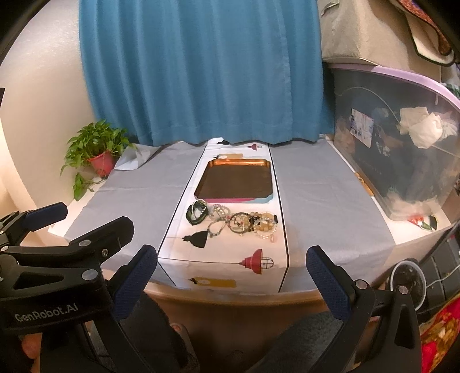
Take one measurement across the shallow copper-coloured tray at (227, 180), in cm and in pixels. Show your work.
True size ≈ 25.9 cm
Edges: (199, 181), (271, 180)
Size in pixels = √((271 − 199)² + (181 − 180)²) = 72 px
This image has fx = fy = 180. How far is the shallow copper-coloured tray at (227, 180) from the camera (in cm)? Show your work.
Depth = focal length × true size / size in pixels = 180 × 25.9 / 72 = 64.8 cm
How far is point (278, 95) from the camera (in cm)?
65.4
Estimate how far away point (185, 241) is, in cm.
44.4
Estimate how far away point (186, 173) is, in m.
0.716
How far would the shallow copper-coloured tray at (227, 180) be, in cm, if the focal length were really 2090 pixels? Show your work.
Depth = focal length × true size / size in pixels = 2090 × 25.9 / 72 = 751.8 cm
